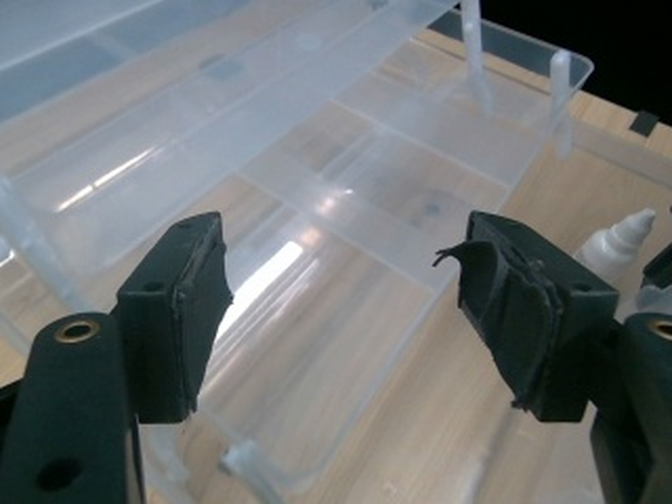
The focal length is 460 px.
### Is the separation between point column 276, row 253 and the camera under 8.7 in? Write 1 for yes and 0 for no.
0

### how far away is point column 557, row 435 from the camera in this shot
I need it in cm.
29

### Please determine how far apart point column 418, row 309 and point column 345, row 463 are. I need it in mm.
119

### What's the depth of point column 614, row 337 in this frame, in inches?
3

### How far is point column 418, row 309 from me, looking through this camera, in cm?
33

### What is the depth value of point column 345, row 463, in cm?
26

